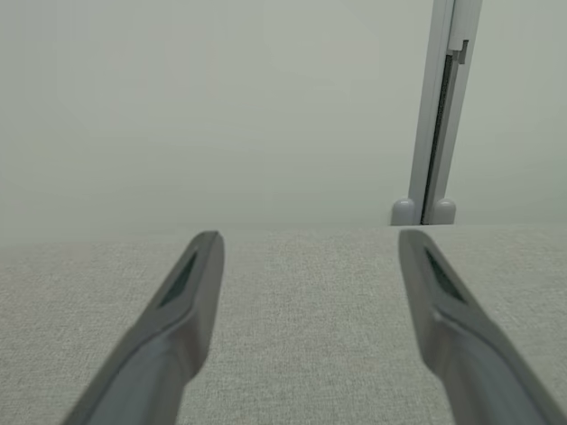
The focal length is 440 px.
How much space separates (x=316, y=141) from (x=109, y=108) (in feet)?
1.041

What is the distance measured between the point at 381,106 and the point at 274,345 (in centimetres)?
49.7

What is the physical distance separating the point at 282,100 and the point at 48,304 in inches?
17.60

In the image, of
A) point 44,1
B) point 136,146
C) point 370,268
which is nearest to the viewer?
point 370,268

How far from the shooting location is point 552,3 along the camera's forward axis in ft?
1.979

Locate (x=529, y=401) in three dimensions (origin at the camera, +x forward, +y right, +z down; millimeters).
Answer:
(60, 35, 27)

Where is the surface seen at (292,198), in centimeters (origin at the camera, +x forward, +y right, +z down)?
(76.2, 1.6, -2.5)

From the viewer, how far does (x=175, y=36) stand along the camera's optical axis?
638 mm

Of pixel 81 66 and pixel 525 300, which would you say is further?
pixel 81 66

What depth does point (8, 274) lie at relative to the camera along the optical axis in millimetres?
397

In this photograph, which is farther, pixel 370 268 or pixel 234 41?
pixel 234 41

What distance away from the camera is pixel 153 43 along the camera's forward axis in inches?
25.29

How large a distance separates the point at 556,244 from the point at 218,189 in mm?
516

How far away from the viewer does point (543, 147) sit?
2.332 ft

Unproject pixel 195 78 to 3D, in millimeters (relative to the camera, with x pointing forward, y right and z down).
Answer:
(667, -128, -197)

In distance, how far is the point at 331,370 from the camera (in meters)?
0.266

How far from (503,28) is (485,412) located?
70.1 centimetres

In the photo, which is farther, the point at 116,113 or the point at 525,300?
the point at 116,113

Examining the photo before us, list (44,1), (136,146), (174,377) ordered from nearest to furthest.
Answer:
(174,377)
(44,1)
(136,146)

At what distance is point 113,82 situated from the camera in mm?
669

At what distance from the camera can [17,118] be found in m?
0.695

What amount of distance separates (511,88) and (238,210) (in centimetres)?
48.6

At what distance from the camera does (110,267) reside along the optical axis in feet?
1.293
